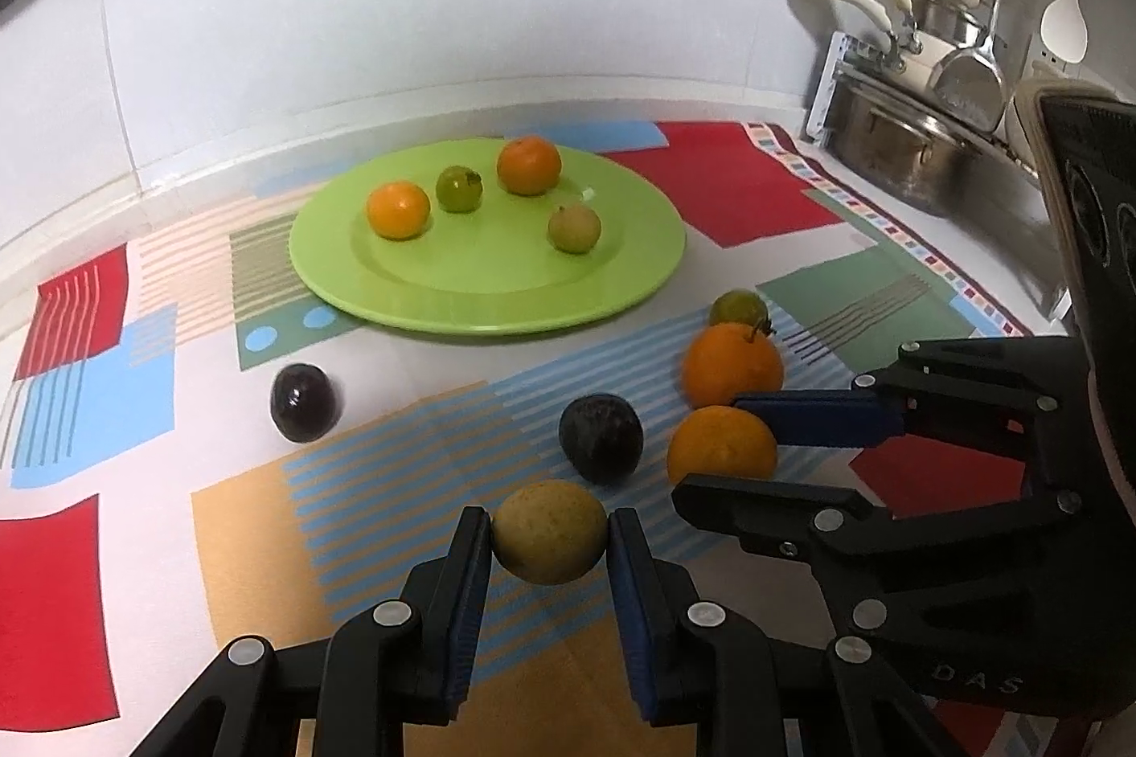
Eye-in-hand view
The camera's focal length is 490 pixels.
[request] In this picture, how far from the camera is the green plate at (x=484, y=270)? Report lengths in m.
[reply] Around 0.238 metres.
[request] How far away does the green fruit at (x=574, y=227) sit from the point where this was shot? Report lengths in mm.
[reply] Around 239 millimetres.
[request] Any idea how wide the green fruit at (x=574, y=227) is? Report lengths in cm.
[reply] Around 2.7 centimetres.
